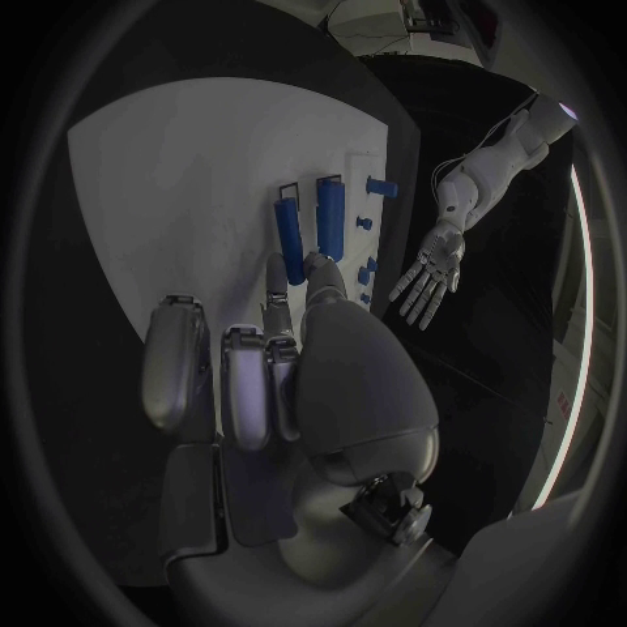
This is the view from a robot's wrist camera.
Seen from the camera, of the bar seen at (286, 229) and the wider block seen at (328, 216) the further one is the wider block.
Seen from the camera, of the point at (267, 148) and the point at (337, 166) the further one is the point at (337, 166).
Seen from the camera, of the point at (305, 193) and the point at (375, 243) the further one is the point at (375, 243).
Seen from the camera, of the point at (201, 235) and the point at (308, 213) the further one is the point at (308, 213).
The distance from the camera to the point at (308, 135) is 131 mm.
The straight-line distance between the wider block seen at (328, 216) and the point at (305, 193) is 26 mm.
